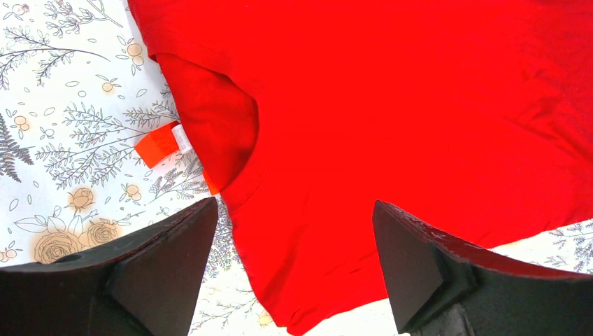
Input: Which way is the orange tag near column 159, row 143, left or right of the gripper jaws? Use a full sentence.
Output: To grasp the orange tag near column 159, row 143, the jaws have to slide left.
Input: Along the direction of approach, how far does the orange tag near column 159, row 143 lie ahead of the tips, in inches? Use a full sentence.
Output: Along the tool axis, the orange tag near column 159, row 143 sits beyond the tool tip by 4.4 in.
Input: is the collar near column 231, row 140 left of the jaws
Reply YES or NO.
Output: YES
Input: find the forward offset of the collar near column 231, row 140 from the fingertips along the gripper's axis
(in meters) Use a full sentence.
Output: Moving straight along its axis, the tool tip reaches the level of the collar near column 231, row 140 after 0.117 m.
